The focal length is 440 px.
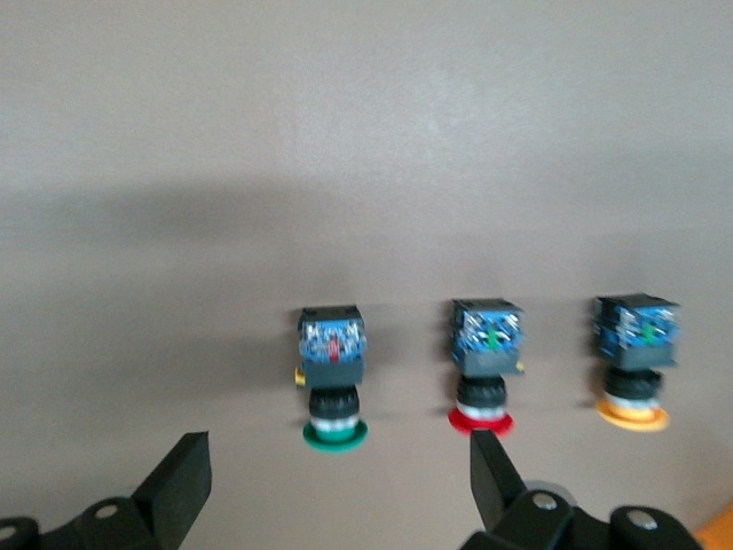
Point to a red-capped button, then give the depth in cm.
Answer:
(488, 367), 25.1 cm

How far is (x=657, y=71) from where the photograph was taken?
0.248 metres

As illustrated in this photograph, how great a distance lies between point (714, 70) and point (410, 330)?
22.9 cm

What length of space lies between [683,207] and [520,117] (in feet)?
0.393

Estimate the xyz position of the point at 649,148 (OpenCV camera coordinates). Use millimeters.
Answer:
(165, -75, 258)

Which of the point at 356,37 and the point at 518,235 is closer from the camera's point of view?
the point at 356,37

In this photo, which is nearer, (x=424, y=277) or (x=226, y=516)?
(x=424, y=277)

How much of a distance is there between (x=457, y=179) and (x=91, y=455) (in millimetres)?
275

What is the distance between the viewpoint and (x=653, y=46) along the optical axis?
0.244m

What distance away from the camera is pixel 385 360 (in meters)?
0.274

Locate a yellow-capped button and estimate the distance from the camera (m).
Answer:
[635,362], 0.259 m

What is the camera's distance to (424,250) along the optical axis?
0.259 m

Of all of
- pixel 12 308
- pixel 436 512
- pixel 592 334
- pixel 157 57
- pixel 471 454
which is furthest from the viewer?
pixel 436 512

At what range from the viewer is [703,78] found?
0.251m

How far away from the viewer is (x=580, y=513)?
105 millimetres

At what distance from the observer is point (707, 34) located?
245mm

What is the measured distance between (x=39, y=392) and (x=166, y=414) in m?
0.072

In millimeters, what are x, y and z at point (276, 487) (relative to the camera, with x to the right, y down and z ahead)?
(-60, 137, 287)

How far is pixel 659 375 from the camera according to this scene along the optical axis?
26.5 centimetres
